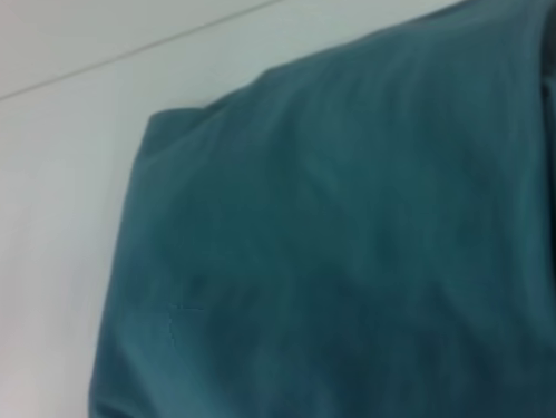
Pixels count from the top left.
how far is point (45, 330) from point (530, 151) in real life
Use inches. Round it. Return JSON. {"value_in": 14}
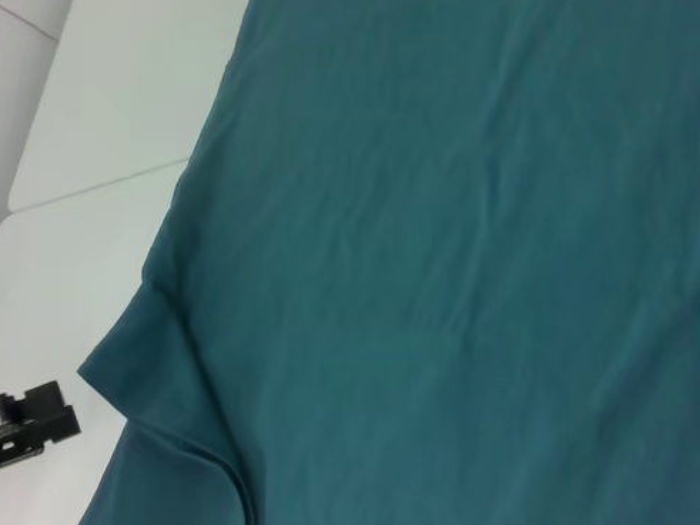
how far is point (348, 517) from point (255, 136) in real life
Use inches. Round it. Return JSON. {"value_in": 11}
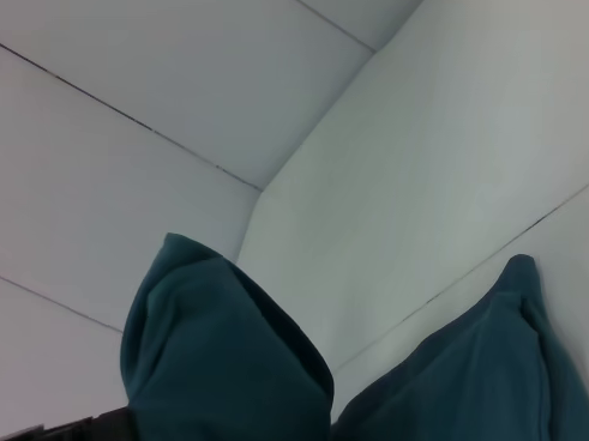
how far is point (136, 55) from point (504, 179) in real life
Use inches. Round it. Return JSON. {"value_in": 32}
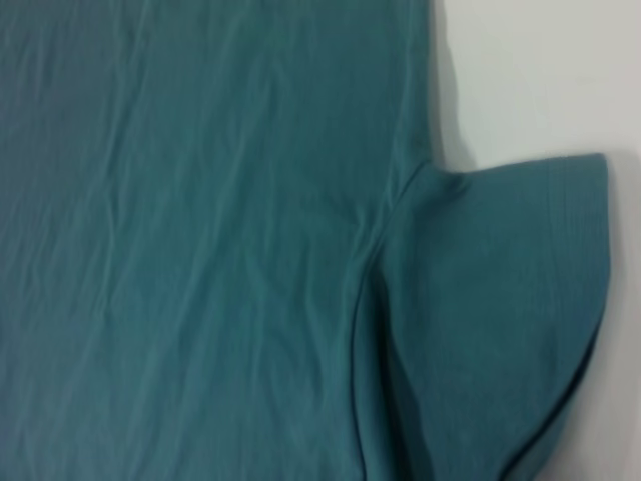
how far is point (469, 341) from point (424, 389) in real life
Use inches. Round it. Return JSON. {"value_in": 1}
